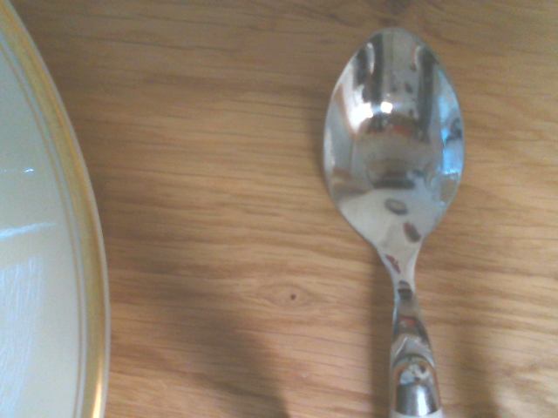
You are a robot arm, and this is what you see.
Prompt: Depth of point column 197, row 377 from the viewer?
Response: 14.0 centimeters

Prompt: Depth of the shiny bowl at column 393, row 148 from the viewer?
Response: 11.9 centimeters

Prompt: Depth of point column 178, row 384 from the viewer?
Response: 14.0 centimeters

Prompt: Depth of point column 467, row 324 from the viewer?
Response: 13.9 centimeters

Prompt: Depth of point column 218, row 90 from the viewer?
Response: 13.2 centimeters

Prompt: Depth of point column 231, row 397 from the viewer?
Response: 14.1 centimeters

